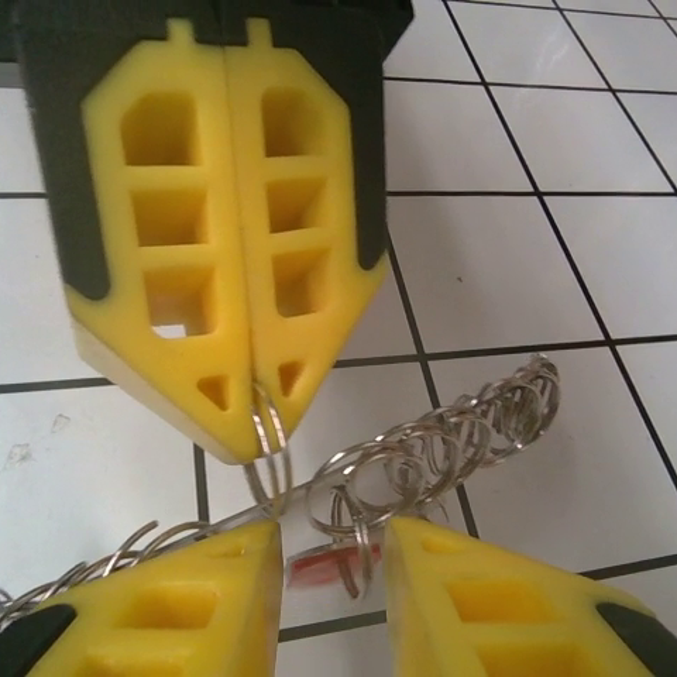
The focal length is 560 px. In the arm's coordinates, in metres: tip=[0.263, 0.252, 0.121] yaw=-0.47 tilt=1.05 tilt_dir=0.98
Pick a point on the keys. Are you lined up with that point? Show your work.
Keys: at (330, 567)
Spot straight below the gripper: (263, 625)
Gap right in the image ≈ 0.022 m
Gap up in the image ≈ 0.019 m
Image right, in the arm's axes = (cos(yaw), sin(yaw)) = (cos(-0.47), sin(-0.47)) = (0.892, -0.453)
Image up, in the arm's axes = (-sin(yaw), cos(yaw)) = (0.453, 0.892)
Move = gap right × image right + gap up × image up = 0.022 × (0.892, -0.453) + 0.019 × (0.453, 0.892) = (0.028, 0.007) m
Goal = tip + move = (0.263, 0.252) + (0.028, 0.007) = (0.291, 0.259) m
Distance to move = √(0.028² + 0.007²) = 0.029 m
Lined up (within 0.02 m)? 0.029 ≥ 0.02, so no
